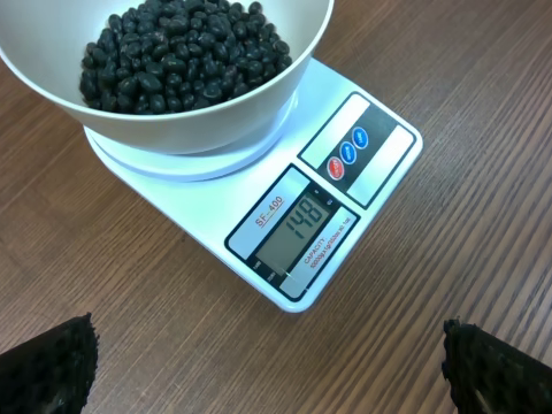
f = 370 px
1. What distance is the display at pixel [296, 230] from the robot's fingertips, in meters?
0.133 m.
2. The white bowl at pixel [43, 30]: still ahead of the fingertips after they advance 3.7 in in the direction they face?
Yes.
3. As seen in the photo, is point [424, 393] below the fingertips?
Yes.
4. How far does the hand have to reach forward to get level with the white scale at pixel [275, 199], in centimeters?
13.8 cm.
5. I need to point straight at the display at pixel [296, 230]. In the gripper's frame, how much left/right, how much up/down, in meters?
0.011 m right / 0.039 m down.
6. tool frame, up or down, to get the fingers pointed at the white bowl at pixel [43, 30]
Up.
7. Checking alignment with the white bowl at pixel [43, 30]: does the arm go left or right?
Left.
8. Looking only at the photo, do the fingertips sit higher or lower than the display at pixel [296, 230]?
Lower.
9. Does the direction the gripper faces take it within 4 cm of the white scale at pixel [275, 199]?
Yes.
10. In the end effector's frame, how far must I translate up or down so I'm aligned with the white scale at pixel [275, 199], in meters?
0.024 m down.
